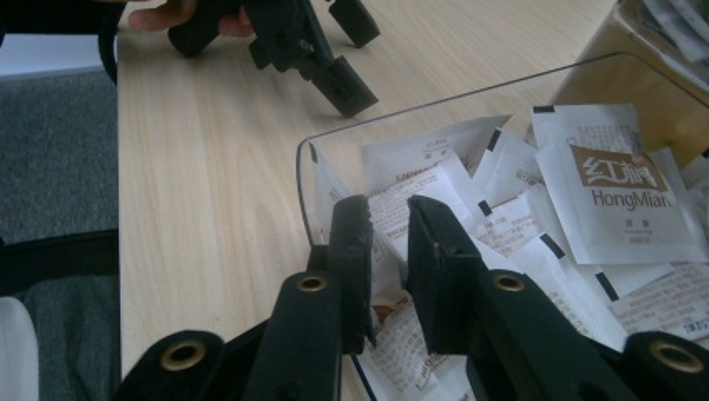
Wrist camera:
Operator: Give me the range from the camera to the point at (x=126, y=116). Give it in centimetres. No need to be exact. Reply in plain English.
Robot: About 21cm from the camera.
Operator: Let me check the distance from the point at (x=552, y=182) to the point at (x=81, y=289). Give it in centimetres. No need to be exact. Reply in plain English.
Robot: Just about 31cm.
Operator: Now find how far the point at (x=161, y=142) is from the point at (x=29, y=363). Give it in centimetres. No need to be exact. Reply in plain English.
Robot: Roughly 15cm.
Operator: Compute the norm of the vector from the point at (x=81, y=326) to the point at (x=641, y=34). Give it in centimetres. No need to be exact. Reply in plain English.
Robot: Approximately 34cm.
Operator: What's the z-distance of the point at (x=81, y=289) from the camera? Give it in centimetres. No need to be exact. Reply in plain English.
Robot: Depth: 26cm.
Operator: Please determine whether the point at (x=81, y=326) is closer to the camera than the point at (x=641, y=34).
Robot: No
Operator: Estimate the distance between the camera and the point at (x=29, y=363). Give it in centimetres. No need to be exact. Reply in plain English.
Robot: Looks like 21cm.
